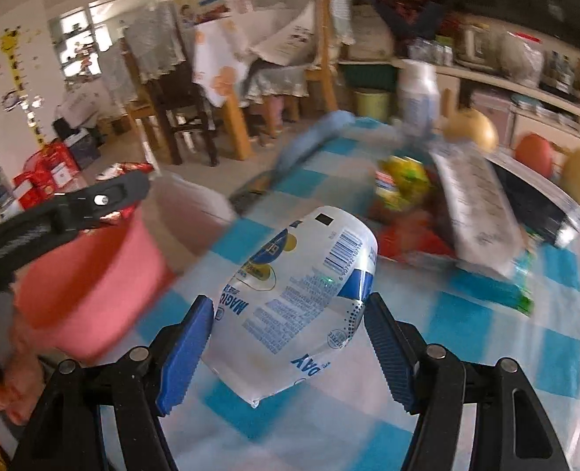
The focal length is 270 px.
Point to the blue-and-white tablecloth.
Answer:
(516, 331)

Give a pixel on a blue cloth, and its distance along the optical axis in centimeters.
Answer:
[316, 137], 41.6 centimeters

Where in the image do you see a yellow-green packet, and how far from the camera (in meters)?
(404,185), 0.214 meters

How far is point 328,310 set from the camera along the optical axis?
0.105 m

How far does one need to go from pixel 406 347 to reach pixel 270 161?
1.357 meters

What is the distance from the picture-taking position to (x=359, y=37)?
3.755ft

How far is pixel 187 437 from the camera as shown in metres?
0.139

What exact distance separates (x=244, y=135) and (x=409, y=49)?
95.2cm

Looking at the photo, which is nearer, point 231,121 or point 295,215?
point 295,215

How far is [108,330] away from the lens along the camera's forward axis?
0.202m

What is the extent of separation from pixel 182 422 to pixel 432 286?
0.221 metres

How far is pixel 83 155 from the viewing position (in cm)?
217.0

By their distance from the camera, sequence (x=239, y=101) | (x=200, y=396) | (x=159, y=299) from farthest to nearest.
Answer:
(x=239, y=101) > (x=159, y=299) > (x=200, y=396)

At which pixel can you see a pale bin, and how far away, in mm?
(188, 207), 344 mm

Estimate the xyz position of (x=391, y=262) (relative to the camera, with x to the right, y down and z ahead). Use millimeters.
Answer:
(89, 24, 226)

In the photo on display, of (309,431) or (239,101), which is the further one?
(239,101)

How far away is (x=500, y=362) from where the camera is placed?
61 mm

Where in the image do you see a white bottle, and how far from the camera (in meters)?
[418,88], 0.283 meters

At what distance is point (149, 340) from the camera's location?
0.662 ft

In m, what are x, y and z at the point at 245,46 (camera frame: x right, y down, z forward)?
(-0.197, -0.825, 0.963)

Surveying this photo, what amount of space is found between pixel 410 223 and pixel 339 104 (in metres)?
1.483

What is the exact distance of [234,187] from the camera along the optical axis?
1.230m

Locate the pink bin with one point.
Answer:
[91, 282]
